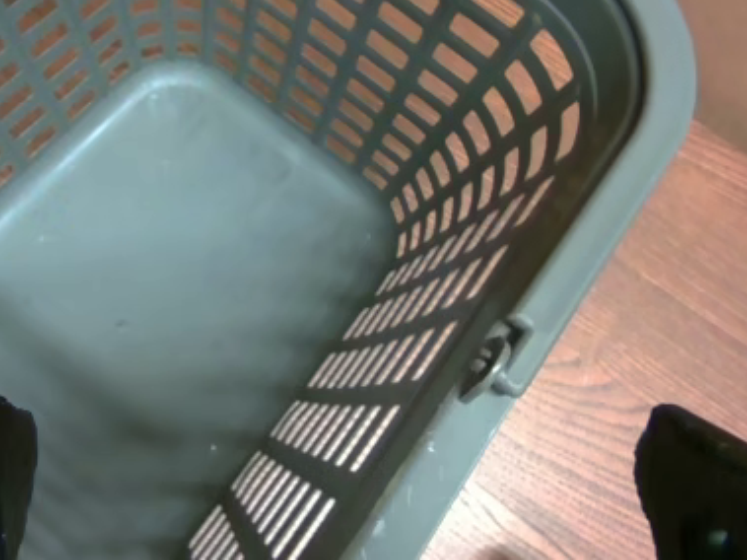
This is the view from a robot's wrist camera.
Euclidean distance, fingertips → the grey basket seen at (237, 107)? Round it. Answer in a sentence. From the fingertips, the distance to the grey basket comes to 41 cm.
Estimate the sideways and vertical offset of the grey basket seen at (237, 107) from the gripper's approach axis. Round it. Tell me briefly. Shift 7 cm left and 7 cm down.
